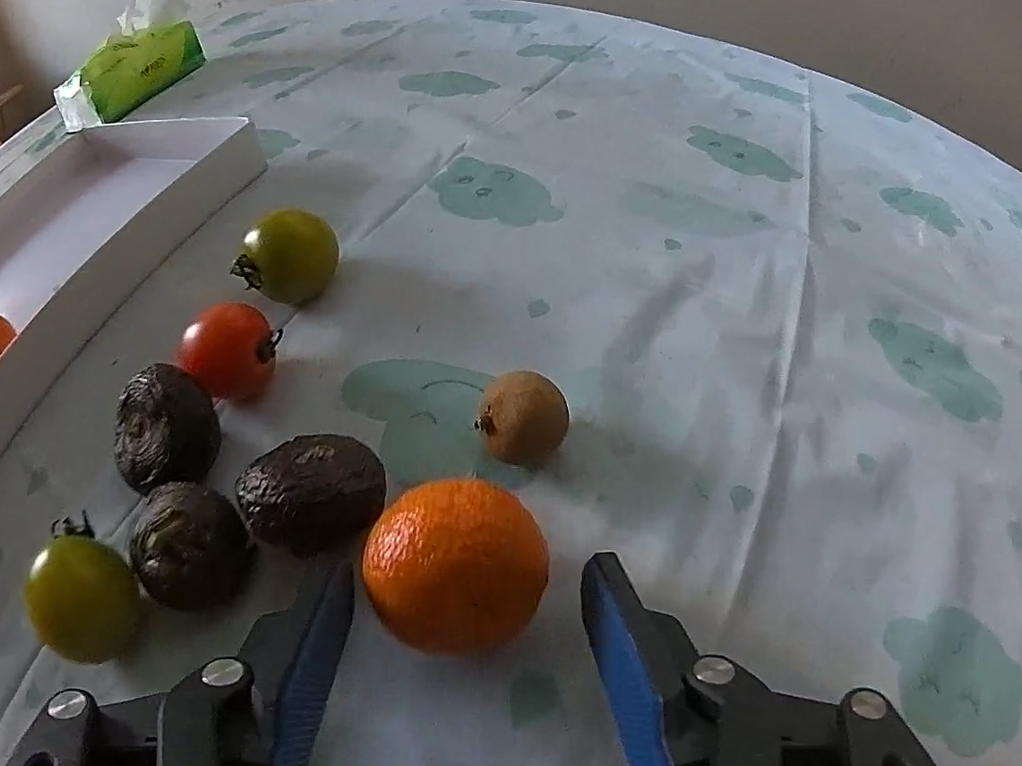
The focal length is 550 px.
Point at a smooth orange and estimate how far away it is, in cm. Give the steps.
Location: (457, 557)
Edges: (368, 595), (543, 537)
Size in pixels = √((543 - 368)² + (595 - 537)²) = 184 px
Actual size ≈ 3.8 cm
Depth = focal length · actual size / size in pixels = 550 · 3.8 / 184 = 11.4 cm
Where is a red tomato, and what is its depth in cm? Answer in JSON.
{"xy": [227, 347], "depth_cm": 15.5}
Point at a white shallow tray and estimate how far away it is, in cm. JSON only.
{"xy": [54, 258], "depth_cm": 24.2}
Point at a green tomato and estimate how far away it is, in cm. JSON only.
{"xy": [287, 258], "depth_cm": 17.5}
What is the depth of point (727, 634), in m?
0.120
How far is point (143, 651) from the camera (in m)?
0.127
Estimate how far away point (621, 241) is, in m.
0.203
